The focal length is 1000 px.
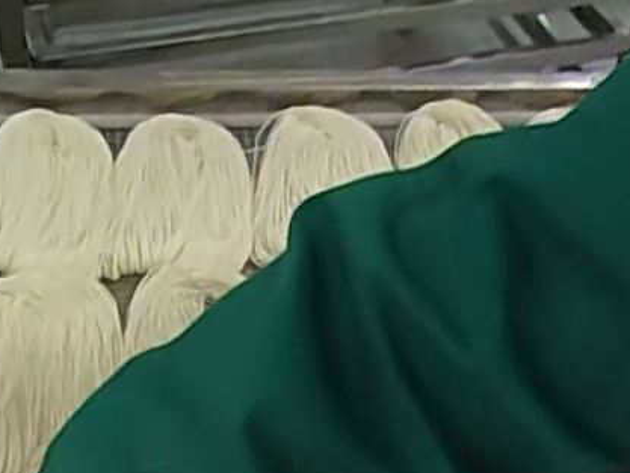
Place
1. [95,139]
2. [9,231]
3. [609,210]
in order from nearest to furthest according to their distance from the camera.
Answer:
[609,210], [9,231], [95,139]

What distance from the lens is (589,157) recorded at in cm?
28.1

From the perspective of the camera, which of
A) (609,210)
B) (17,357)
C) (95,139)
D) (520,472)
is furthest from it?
(95,139)

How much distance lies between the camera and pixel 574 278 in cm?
27.9

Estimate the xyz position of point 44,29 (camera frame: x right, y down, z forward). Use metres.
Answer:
(-0.298, -0.227, 1.115)

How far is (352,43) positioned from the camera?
1315mm

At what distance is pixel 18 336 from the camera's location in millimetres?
506

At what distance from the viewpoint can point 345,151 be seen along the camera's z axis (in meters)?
0.642

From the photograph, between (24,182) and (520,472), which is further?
(24,182)

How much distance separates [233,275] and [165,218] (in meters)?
0.057

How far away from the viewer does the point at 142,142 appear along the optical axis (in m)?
0.630

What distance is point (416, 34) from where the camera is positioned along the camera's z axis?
52.61 inches

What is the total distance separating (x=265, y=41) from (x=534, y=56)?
1.244 feet

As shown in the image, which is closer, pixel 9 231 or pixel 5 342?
pixel 5 342

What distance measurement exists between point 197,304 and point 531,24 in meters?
0.973

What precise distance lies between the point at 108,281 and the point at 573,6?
1013 millimetres

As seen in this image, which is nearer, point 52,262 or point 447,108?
point 52,262

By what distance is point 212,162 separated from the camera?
627mm

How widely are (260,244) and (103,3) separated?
62.5 centimetres

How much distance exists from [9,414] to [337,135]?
11.39 inches

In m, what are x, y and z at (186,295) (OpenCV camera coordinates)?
(-0.069, 0.032, 0.537)

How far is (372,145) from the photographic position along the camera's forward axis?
0.655m

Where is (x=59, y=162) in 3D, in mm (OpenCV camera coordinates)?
(-156, -45, 612)
